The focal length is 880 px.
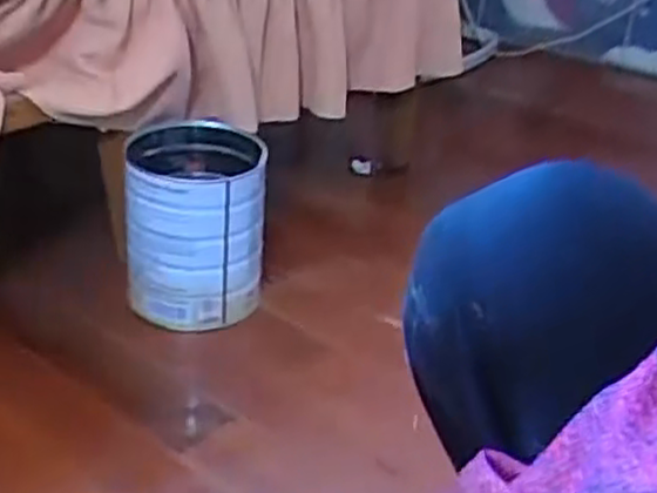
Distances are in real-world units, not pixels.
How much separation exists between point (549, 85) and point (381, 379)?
1009 millimetres

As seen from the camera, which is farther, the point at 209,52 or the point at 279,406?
the point at 209,52

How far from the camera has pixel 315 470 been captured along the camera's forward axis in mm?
748

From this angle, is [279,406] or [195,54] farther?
[195,54]

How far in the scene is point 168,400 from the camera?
0.83 meters

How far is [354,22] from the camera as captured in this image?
3.430ft

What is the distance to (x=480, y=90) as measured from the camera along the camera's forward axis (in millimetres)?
1613

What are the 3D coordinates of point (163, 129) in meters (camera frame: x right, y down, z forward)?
(-0.177, -0.126, 0.944)

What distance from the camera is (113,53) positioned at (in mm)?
893

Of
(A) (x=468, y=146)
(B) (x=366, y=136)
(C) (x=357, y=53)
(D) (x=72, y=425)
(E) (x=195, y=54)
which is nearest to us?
(D) (x=72, y=425)

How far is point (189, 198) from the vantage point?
2.775 feet

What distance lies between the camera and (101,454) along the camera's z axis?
77.0 centimetres

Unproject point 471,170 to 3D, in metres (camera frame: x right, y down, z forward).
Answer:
(0.261, -0.139, 1.619)

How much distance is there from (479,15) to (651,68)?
0.36 metres

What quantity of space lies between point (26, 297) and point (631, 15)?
1.20m

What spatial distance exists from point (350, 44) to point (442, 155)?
20.94 inches

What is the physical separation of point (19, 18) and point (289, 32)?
1.109ft

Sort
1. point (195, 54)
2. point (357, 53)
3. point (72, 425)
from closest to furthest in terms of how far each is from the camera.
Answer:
point (72, 425) → point (195, 54) → point (357, 53)

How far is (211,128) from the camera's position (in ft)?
3.10

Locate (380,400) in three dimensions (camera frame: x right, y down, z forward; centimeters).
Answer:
(4.9, 14.5, 82.9)

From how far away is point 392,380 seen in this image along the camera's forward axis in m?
0.85

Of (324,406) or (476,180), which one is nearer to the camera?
(324,406)

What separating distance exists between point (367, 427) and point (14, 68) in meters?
0.47
